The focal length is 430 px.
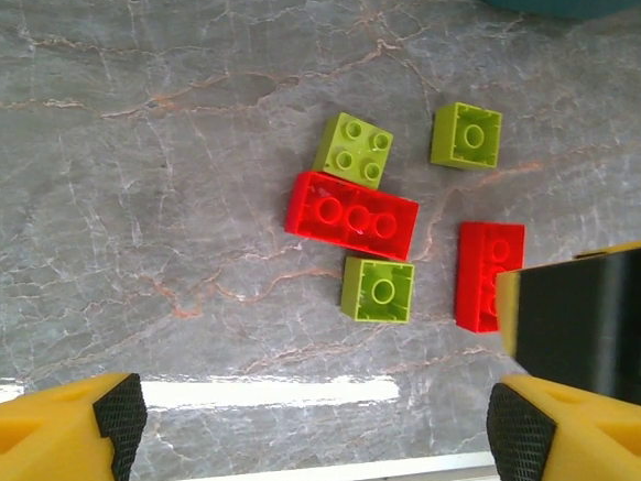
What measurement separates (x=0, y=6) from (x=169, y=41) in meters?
0.068

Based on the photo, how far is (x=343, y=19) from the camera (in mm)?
232

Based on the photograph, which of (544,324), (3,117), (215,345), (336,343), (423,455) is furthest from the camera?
(423,455)

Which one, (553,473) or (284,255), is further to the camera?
(284,255)

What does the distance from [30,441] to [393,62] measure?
23.9 centimetres

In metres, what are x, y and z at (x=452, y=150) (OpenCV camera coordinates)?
(0.071, -0.049, 0.235)

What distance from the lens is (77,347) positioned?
0.643ft

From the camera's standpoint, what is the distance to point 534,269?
0.158 meters

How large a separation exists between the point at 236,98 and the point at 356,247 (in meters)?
0.095

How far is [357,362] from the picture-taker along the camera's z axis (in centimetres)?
24.9

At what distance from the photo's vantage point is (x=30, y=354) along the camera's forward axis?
0.189 meters

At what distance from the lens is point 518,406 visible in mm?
83

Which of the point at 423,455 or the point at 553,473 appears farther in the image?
the point at 423,455

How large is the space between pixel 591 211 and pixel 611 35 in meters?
0.124

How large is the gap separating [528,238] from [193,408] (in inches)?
9.06

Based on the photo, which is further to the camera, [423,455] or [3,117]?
[423,455]

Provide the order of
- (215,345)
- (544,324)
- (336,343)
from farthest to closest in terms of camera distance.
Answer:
(336,343)
(215,345)
(544,324)

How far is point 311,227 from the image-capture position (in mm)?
212

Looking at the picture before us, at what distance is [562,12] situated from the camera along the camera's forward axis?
263 mm

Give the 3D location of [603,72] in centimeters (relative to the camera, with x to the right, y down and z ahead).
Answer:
(19.8, -11.8, 30.3)

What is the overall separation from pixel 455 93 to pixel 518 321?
0.152 meters

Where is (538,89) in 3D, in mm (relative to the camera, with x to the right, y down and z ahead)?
(142, -99, 283)

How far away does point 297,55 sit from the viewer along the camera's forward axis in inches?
8.82
